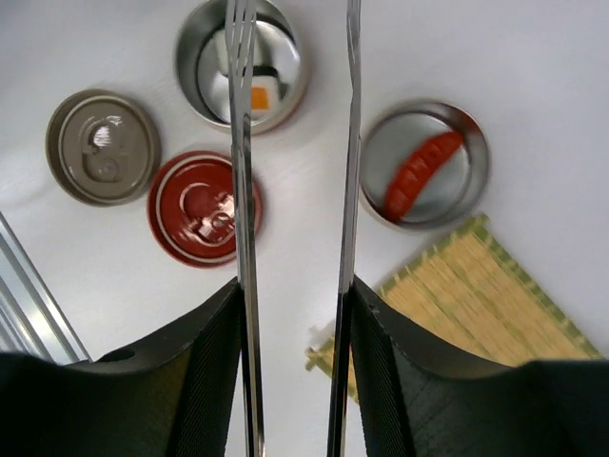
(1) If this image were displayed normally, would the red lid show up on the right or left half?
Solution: Left.
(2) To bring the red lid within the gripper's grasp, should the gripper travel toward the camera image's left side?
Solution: Yes.
